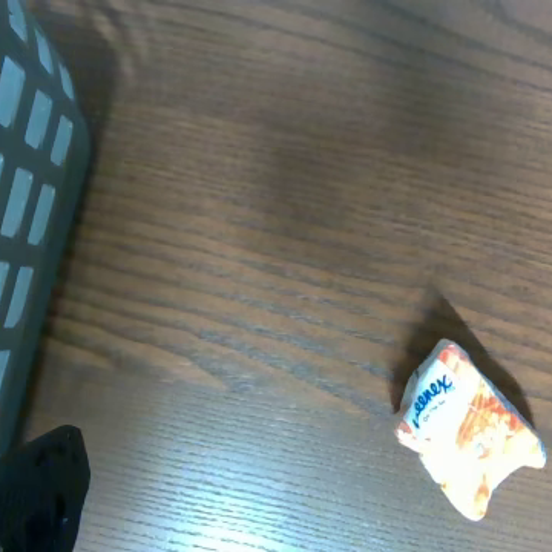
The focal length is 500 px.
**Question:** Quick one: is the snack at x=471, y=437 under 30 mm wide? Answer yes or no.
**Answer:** No

